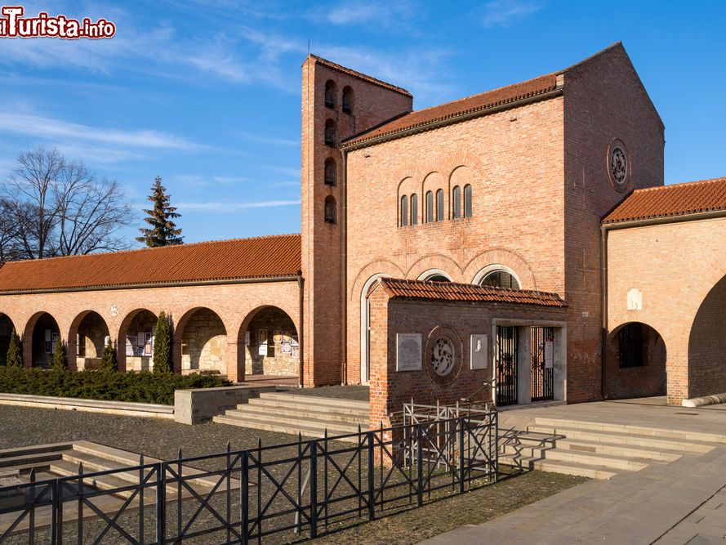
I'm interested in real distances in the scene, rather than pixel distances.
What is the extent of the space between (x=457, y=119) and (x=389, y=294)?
28.5 feet

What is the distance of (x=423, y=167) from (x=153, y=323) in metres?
14.5

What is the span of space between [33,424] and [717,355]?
18.1m

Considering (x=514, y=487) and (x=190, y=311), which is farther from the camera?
(x=190, y=311)

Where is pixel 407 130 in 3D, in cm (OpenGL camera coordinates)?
(136, 438, -2081)

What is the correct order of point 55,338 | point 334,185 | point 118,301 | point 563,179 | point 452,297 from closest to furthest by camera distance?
point 452,297 → point 563,179 → point 334,185 → point 118,301 → point 55,338

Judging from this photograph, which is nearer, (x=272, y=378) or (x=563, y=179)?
(x=563, y=179)

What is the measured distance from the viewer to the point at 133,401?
773 inches

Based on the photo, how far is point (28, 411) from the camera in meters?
19.8

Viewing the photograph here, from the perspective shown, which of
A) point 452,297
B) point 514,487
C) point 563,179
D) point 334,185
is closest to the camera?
point 514,487

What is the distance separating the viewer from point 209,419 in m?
17.4

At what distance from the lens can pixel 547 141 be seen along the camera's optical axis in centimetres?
1755

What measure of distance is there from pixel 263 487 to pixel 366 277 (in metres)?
11.8

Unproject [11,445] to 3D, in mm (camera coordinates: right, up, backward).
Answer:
(-7501, -3689, -14306)

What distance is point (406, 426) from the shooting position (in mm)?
9327

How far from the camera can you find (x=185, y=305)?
24.6m

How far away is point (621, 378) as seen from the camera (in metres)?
19.2

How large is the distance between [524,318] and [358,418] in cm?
456

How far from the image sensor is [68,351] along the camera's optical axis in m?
27.9

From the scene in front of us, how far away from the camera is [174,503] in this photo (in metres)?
9.98

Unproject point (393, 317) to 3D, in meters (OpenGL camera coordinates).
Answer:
(0.57, -0.85, -12.75)

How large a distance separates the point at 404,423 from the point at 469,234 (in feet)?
25.7

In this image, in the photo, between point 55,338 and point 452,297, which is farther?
point 55,338
